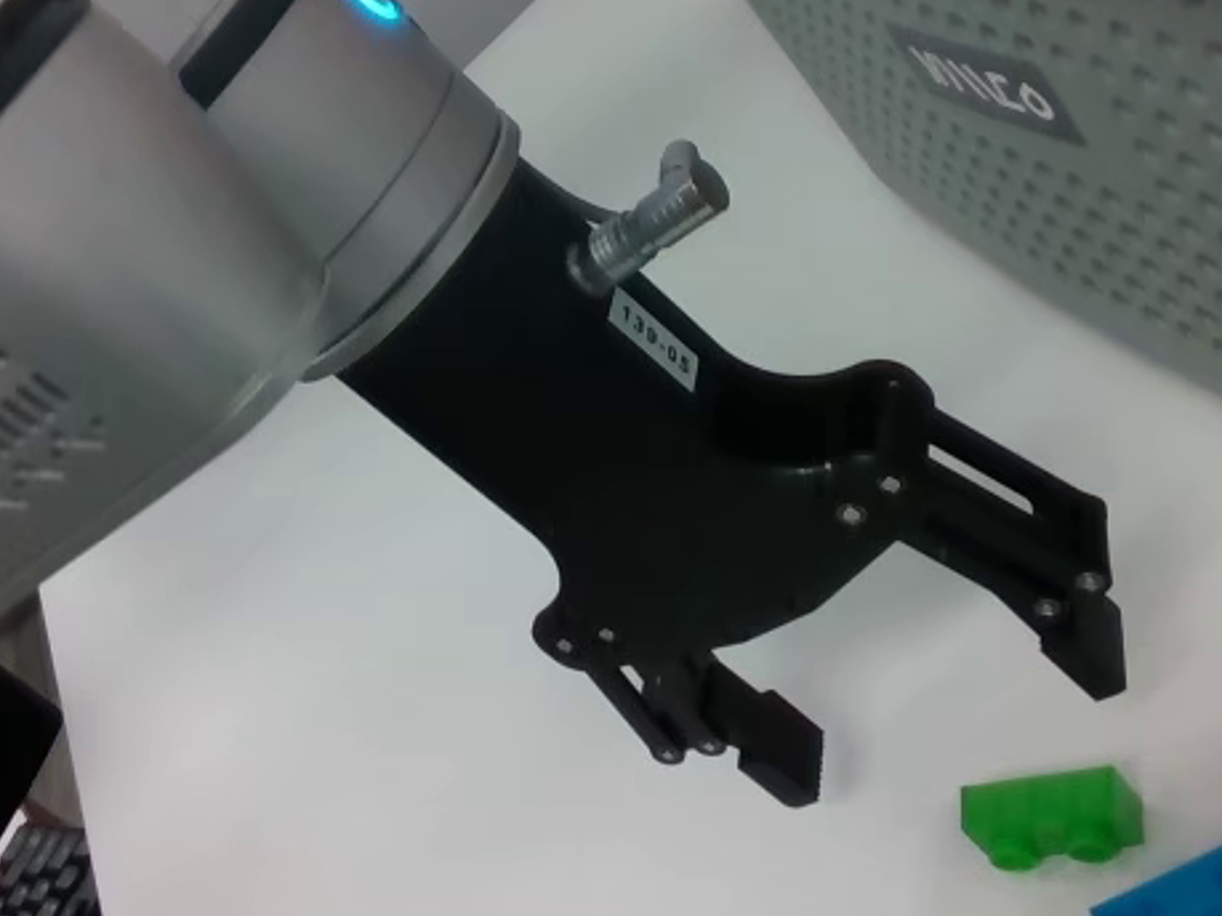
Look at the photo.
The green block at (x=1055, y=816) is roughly 0.6 inches across.
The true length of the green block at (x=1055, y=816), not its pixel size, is 1.3 inches.
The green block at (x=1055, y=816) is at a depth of 12.2 inches.
